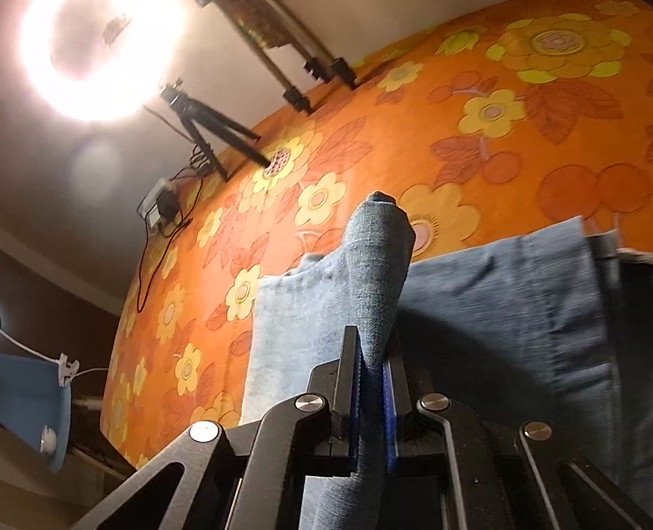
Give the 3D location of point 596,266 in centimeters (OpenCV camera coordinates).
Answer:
(11.8, 0.2, 11.3)

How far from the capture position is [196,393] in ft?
1.172

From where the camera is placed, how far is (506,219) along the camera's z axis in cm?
21.1

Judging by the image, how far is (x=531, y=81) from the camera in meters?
0.244

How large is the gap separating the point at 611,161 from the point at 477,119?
0.442 ft

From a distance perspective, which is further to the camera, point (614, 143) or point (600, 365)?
point (614, 143)

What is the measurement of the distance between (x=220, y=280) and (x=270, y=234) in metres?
0.099

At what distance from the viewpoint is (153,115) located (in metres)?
0.592

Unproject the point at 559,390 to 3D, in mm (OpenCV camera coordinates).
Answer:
(104, 59, 117)

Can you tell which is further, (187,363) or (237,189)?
(237,189)

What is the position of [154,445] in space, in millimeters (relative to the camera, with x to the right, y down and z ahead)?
(-251, 256, 380)

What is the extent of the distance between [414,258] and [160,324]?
45.9cm

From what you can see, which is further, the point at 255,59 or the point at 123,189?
the point at 123,189

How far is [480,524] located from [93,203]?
3.908 ft

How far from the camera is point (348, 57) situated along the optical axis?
48.3cm

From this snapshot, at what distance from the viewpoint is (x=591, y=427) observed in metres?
0.102

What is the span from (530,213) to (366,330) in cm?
16.5

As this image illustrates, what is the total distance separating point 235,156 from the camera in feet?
2.029

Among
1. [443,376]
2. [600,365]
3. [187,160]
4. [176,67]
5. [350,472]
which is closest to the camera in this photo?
[350,472]

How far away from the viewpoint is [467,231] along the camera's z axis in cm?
22.8

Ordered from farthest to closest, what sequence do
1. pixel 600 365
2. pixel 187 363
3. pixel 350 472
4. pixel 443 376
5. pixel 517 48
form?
pixel 187 363 > pixel 517 48 > pixel 443 376 > pixel 600 365 > pixel 350 472

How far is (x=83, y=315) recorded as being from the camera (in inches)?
64.88

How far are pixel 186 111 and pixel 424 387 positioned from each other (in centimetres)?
50.9
